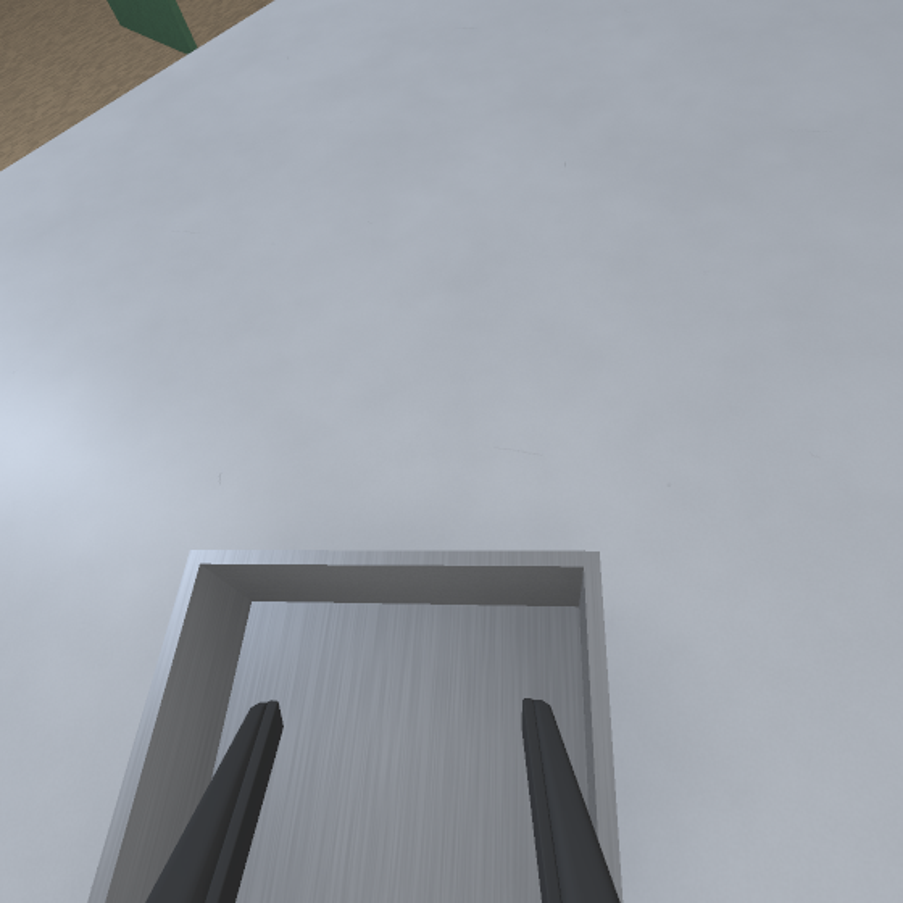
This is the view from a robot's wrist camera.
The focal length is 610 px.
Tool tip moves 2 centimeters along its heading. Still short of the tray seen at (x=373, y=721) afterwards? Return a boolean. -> True
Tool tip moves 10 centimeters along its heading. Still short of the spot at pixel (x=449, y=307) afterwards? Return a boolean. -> True
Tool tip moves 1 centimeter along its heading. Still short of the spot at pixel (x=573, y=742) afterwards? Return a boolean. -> True
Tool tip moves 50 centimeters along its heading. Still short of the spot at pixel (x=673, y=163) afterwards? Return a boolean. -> False
